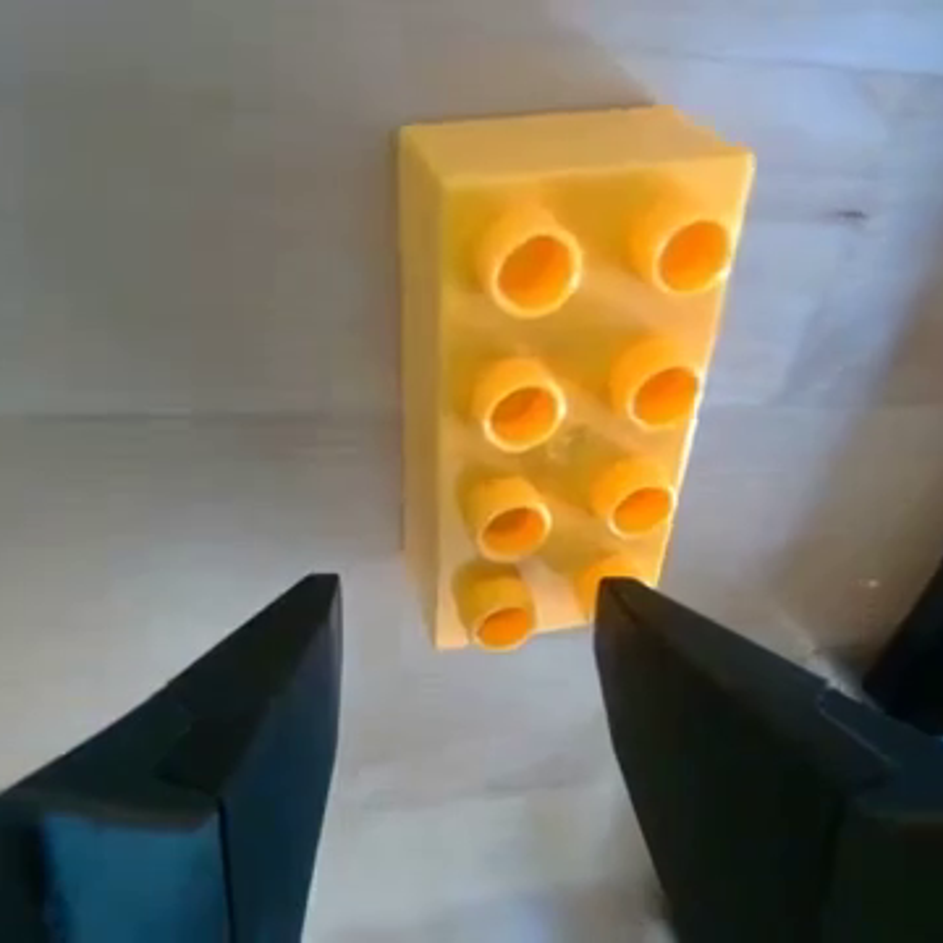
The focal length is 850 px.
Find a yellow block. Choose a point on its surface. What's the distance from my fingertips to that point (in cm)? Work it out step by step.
Where the fingertips would meet: at (481, 614), depth ≈ 10.9 cm
Yellow block: at (572, 341), depth ≈ 9.4 cm
Ahead = object depth - fingertip depth = 9.4 - 10.9 = -1.5 cm
Right of the fingertips ≈ 0.9 cm
Down from the fingertips ≈ -3.3 cm
Total distance = √(ahead² + right² + down²) = √((-1.5)² + 0.9² + (-3.3)²) = 3.7 cm
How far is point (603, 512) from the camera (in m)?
0.106
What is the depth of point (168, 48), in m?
0.085
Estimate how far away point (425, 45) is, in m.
0.090
